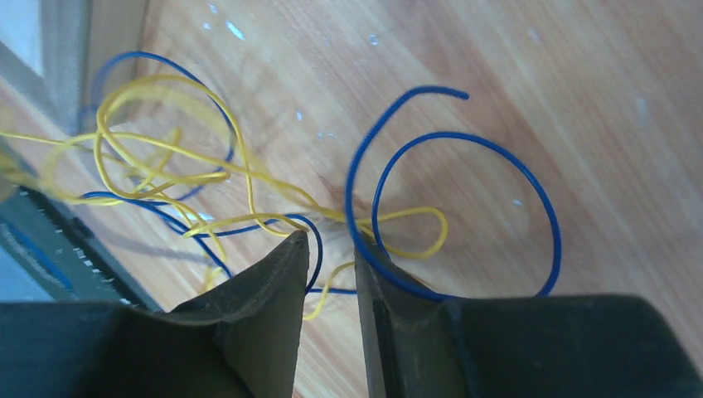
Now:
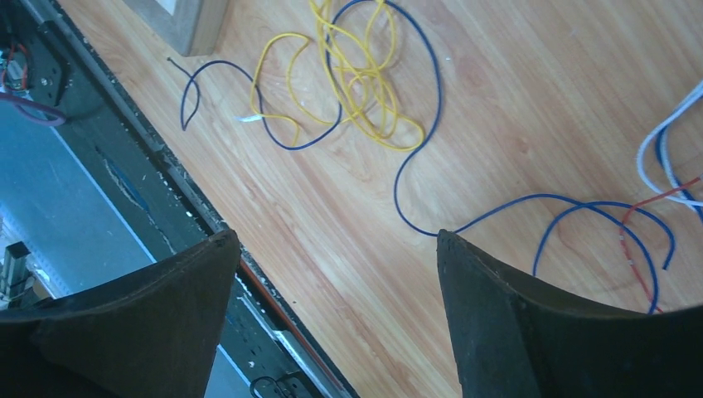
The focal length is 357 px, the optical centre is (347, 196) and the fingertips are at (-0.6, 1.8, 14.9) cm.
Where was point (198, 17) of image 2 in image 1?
[84, 85]
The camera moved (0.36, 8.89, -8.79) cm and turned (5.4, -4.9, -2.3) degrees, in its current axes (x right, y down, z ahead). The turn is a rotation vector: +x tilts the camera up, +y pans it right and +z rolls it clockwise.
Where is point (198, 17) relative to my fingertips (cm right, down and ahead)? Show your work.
Same point in image 1: (84, 85)
Lens distortion: small
Without the rotation = (84, 85) rotated by (-5.4, 4.9, 2.3) degrees = (138, 117)
Parallax in y = 117 - 17 = 100 px
Pixels from centre = 117 - 196 = -79 px
Depth = (focal length · move down - pixels from centre · move ahead) / parallax = (357 · 8.89 - (-79) · (-8.79)) / 100 = (3173.73 - 694.41) / 100 = 2479.32 / 100 = 24.8 cm
Right of the camera ≈ -10.5 cm
Down from the camera ≈ -12.6 cm
Offset = (right, down, depth) - fingertips = (-10.5, -12.6, 24.8) - (-0.6, 1.8, 14.9) = (-9.9, -14.4, 9.9) cm
If I closed now, would that point be between the fingertips? no
